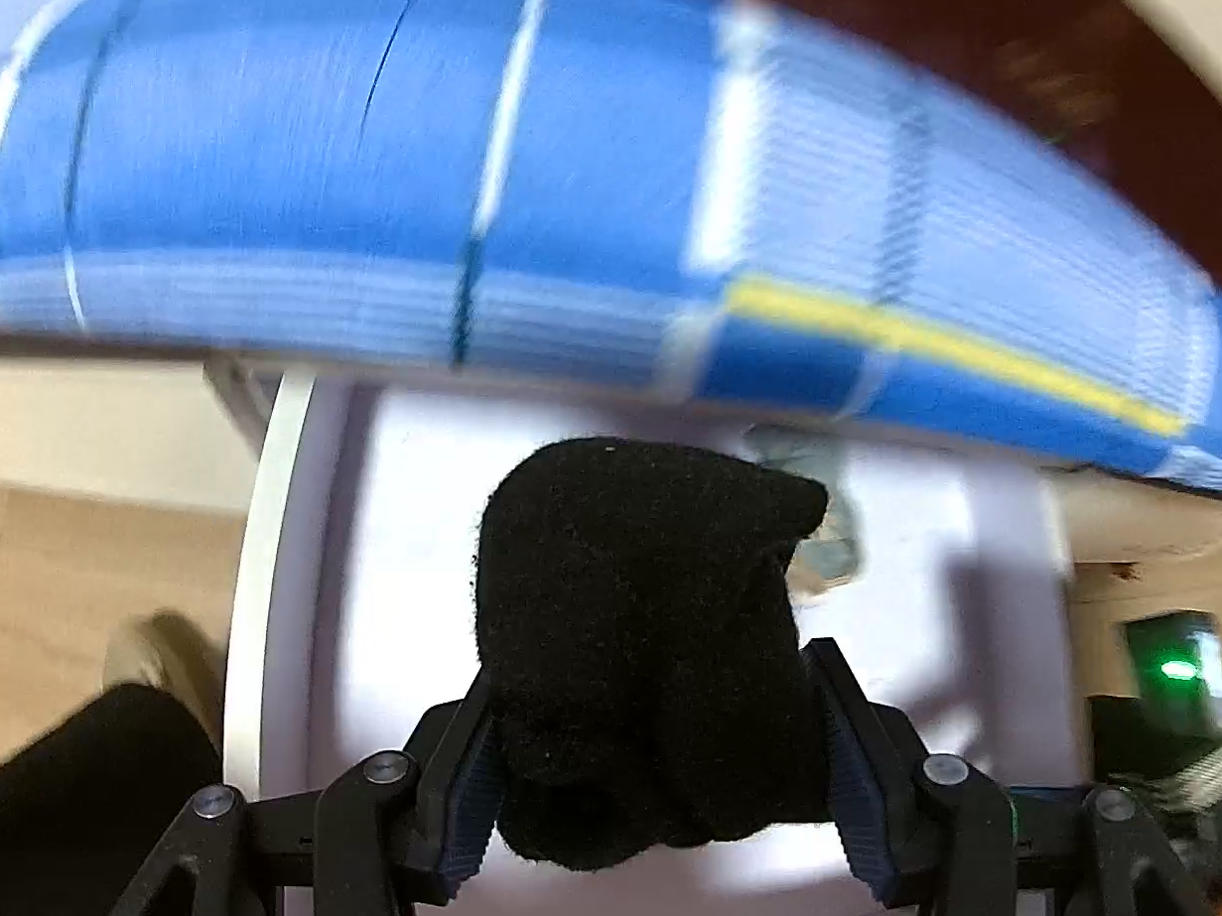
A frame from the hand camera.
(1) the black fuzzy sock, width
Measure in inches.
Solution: 2.0 inches
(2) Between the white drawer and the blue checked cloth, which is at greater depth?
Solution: the white drawer
